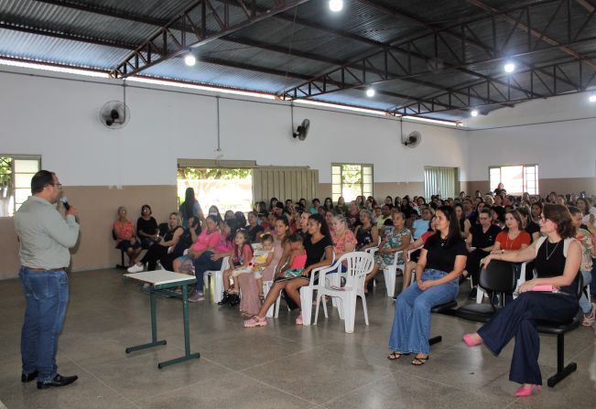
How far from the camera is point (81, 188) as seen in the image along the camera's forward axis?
896 centimetres

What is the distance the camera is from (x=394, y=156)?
580 inches

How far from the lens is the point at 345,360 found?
3.91m

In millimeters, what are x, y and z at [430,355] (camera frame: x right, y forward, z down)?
(1061, 3980, 1207)

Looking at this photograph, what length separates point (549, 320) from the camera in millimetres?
3338

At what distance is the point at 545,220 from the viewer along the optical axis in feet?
11.8

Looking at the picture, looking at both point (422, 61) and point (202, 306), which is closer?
point (202, 306)

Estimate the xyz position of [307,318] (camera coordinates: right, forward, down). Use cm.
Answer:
(9, 501, 115)

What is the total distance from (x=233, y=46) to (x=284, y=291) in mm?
5482

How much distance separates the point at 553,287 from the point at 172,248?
5.24 meters

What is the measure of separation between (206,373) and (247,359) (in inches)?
16.0

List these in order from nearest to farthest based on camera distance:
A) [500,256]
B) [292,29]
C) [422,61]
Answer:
[500,256] → [292,29] → [422,61]

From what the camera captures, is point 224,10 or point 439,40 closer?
point 224,10

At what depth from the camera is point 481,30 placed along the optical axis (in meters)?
9.58

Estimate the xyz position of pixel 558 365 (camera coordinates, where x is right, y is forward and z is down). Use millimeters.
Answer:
(1800, 3438, 1112)

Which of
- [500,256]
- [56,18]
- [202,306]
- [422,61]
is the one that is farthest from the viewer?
[422,61]

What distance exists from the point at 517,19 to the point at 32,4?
24.6 ft

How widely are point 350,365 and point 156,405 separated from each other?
1.45 m

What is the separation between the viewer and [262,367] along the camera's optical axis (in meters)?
3.82

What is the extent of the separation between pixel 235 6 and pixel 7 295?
5.30 meters

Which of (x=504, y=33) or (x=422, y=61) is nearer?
(x=504, y=33)

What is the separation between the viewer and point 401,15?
8.56 metres

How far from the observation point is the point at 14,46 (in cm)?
796
